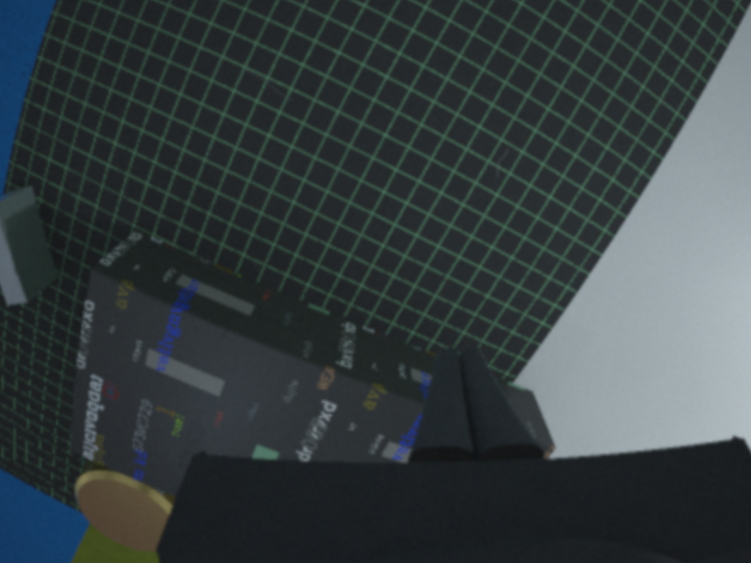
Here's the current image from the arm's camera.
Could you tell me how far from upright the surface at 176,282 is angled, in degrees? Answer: Around 0 degrees.
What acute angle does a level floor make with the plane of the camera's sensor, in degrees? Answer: Around 24 degrees.
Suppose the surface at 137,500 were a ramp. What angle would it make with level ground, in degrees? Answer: Around 1 degree.
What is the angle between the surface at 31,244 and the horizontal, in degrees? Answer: Around 90 degrees.
